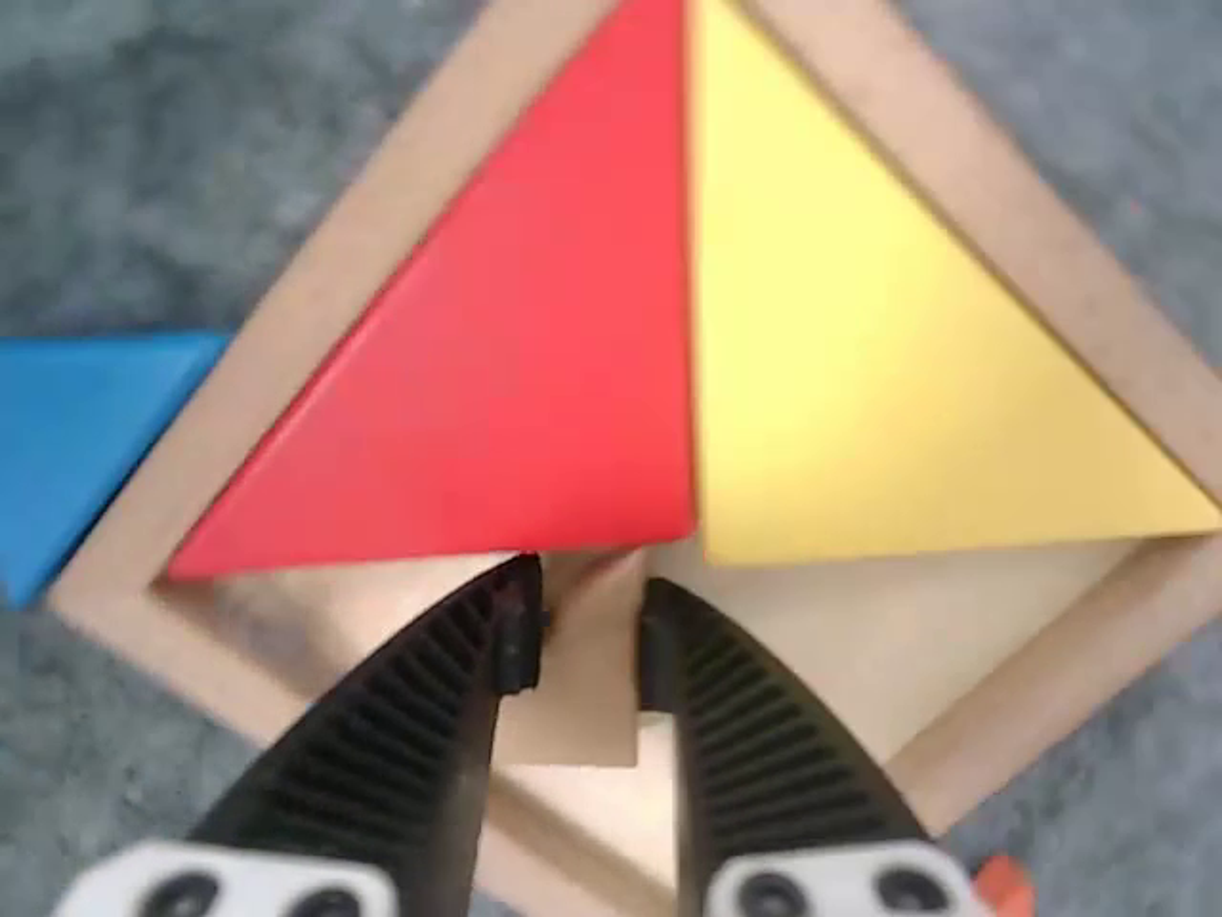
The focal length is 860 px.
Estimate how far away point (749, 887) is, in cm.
7.2
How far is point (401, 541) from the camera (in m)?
0.120
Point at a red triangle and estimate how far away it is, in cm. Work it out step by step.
Position in the image: (503, 402)
Opposite edges: (401, 268), (690, 499)
Size in the image = sqrt((690 - 401)^2 + (499 - 268)^2) = 370 px
Actual size ≈ 4.9 cm
Depth = focal length * actual size / size in the image = 860 * 4.9 / 370 = 11.4 cm
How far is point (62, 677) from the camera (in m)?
0.132
